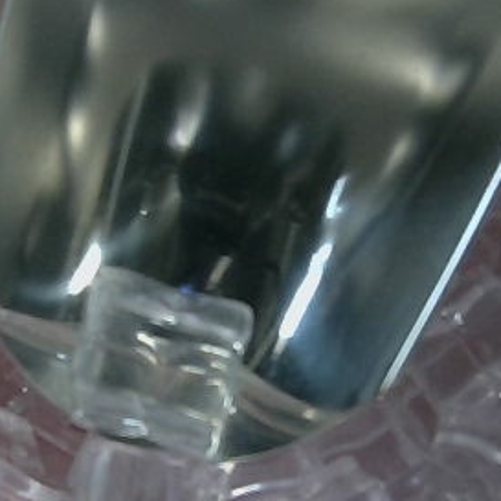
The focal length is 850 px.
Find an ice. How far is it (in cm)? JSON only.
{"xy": [147, 393], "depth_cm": 16.7}
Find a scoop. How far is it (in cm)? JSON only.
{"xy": [265, 89], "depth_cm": 16.2}
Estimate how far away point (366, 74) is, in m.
0.156
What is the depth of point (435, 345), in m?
0.190
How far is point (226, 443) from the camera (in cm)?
16.8
